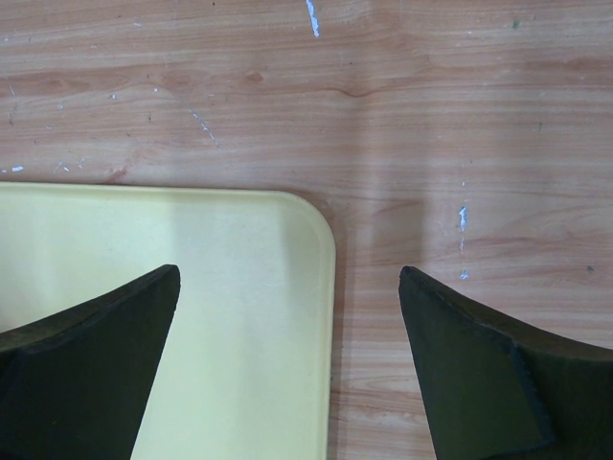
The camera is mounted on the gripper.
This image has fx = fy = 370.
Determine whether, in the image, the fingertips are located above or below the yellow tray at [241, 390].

above

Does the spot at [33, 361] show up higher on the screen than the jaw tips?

no

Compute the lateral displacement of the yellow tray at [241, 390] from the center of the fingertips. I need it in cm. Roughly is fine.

left 3

